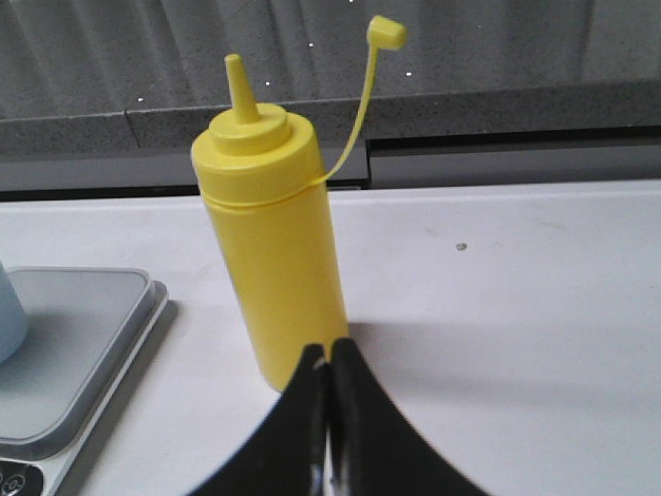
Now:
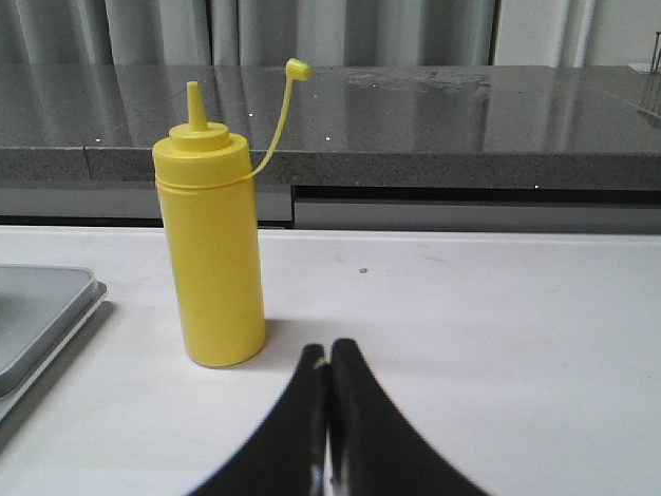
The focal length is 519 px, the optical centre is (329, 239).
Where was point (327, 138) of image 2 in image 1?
[408, 74]
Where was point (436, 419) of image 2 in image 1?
[582, 478]
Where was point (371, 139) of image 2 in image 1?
[464, 70]
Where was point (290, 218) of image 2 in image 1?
[367, 176]
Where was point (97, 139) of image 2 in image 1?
[139, 99]
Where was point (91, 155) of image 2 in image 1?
[134, 120]
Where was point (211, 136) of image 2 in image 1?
[265, 132]
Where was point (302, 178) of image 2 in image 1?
[379, 131]
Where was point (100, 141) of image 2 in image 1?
[143, 101]
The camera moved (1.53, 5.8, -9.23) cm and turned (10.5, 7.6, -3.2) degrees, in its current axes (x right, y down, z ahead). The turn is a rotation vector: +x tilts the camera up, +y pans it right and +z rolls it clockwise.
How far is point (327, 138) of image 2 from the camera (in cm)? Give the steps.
In image 1: (408, 74)
Lens distortion: small
With the camera's turn undone = (408, 74) rotated by (-10.5, -7.6, 3.2) degrees = (343, 178)
Disparity in y = 178 - 138 = 40 px
Pixels from centre = 178 - 239 = -61 px
Depth = (focal length × move down - pixels from centre × move ahead) / disparity = (519 × 5.8 - (-61) × (-9.23)) / 40 = (3010.2 - 563.03) / 40 = 2447.17 / 40 = 61.2 cm
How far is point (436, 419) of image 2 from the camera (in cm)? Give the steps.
In image 1: (582, 478)
Lens distortion: small
With the camera's turn undone = (582, 478) rotated by (-10.5, -7.6, 3.2) degrees = (507, 601)
Disparity in y = 601 - 419 = 182 px
Pixels from centre = 601 - 239 = 362 px
Depth = (focal length × move down - pixels from centre × move ahead) / disparity = (519 × 5.8 - 362 × (-9.23)) / 182 = (3010.2 - (-3341.26)) / 182 = 6351.46 / 182 = 34.9 cm
